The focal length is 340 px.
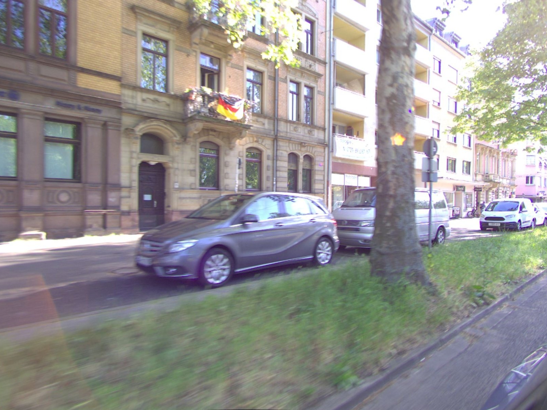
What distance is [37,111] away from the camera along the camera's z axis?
33.6 ft

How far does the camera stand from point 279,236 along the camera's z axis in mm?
6247

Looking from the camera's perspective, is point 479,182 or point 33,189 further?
point 479,182

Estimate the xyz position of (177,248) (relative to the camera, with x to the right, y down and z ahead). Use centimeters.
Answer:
(-150, 66, 521)

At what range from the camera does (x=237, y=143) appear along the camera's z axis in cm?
1576

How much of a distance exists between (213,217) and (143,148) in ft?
30.0

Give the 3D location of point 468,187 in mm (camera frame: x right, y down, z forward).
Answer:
(19526, -1724, 35694)

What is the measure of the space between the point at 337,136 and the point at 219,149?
8185mm

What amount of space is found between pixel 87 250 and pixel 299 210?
577 cm

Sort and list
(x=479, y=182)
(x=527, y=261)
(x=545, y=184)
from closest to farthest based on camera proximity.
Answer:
(x=527, y=261)
(x=479, y=182)
(x=545, y=184)

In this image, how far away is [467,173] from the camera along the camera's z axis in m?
35.8

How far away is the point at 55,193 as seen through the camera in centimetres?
1082

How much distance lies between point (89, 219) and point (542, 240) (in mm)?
14848

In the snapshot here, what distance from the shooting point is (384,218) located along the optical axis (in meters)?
4.93

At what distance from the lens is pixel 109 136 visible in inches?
465

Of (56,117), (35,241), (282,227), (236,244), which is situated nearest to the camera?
(236,244)

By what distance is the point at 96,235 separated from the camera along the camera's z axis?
11.4 m

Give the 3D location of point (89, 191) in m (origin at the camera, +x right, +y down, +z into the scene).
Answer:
(-6.39, -0.44, 11.36)

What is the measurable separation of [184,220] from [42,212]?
7.52 meters

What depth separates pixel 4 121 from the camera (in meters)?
10.2

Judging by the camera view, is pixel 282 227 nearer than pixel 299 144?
Yes

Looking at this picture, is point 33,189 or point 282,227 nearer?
point 282,227

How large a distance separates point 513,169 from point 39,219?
5283cm
